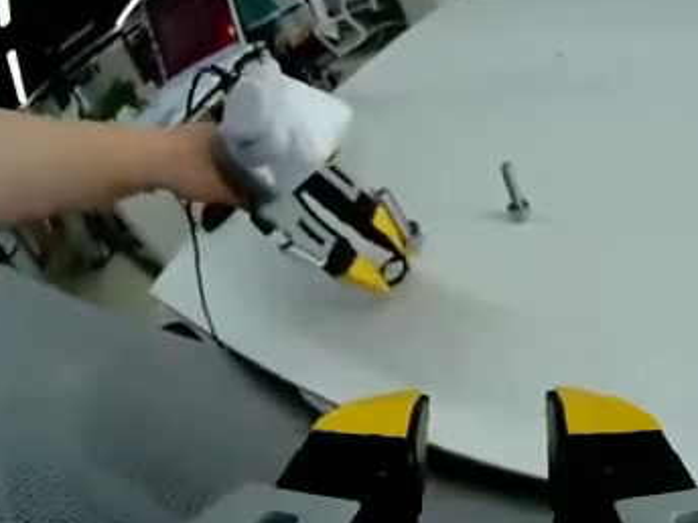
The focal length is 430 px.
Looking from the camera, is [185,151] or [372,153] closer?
[185,151]

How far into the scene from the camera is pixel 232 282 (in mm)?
542

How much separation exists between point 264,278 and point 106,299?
9.825 feet

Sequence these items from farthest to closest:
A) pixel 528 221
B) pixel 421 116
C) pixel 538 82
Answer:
pixel 421 116 > pixel 538 82 > pixel 528 221

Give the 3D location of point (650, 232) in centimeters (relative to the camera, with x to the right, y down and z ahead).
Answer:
(23.7, -1.8, 28.3)

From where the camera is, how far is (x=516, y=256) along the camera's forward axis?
342 millimetres

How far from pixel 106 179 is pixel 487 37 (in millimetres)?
759

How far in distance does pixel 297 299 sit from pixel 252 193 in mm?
184

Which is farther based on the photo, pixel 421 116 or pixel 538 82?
pixel 421 116

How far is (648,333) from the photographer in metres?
0.235

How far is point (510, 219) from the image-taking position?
14.76 inches

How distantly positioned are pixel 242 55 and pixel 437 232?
57.2 cm

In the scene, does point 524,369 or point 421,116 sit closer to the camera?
point 524,369

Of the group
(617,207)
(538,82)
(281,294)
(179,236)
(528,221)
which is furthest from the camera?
(179,236)

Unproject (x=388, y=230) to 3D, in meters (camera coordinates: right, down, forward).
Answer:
(0.034, -0.027, 0.364)

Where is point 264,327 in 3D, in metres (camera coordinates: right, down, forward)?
(-0.091, 0.070, 0.450)

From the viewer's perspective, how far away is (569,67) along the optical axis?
518 millimetres

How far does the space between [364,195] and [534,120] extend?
0.266 metres

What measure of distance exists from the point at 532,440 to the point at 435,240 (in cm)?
22.1

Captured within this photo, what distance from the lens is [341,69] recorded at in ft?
9.109

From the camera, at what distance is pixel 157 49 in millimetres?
953

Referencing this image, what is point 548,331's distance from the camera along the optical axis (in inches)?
11.08

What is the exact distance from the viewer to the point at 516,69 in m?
0.586
